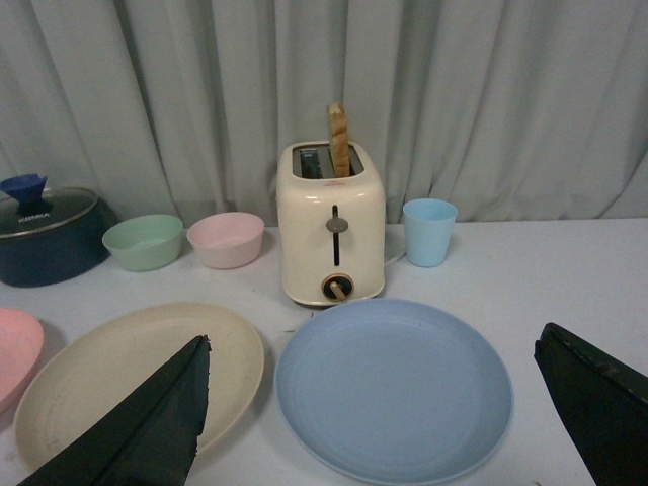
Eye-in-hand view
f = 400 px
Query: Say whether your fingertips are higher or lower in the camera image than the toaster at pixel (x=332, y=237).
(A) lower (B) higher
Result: (A) lower
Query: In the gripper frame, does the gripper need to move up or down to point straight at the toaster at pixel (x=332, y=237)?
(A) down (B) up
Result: (A) down
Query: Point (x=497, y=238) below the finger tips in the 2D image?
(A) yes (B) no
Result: (B) no
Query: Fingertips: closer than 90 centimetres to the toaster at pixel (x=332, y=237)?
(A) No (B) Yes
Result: (B) Yes
